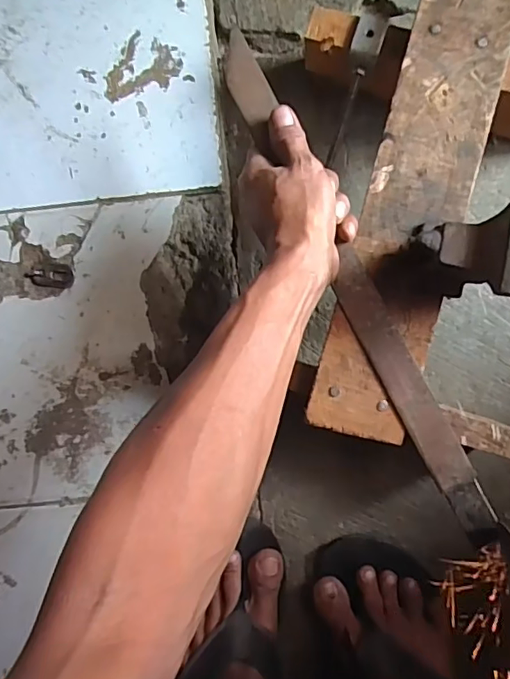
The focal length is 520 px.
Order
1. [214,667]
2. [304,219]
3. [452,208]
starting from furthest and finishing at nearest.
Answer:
[214,667]
[452,208]
[304,219]

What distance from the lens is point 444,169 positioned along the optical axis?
404 millimetres

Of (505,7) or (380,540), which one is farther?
(380,540)

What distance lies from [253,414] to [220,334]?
5.5 cm

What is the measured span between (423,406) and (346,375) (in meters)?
0.063

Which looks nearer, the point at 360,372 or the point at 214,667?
the point at 360,372

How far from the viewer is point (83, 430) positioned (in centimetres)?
53.3

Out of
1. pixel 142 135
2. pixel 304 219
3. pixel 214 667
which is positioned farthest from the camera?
pixel 142 135

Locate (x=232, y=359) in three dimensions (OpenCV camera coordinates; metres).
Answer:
(-0.014, 0.012, 0.321)

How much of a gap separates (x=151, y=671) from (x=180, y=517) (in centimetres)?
6.6

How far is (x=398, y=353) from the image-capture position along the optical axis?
407 millimetres

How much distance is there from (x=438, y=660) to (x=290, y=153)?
0.463 metres

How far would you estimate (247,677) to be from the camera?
466 mm

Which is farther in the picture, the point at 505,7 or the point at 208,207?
the point at 208,207

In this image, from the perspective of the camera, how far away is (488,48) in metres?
0.400

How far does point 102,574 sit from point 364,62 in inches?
17.13

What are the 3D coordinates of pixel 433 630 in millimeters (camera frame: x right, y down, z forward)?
(165, 269, 490)

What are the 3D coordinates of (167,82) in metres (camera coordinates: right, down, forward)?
(-0.089, -0.262, 0.527)

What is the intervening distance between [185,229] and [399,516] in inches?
14.07

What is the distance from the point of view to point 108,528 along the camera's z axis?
0.855 feet

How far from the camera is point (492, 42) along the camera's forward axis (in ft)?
1.308

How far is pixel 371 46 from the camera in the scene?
0.437 metres

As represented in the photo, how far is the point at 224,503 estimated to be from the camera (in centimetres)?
29.0
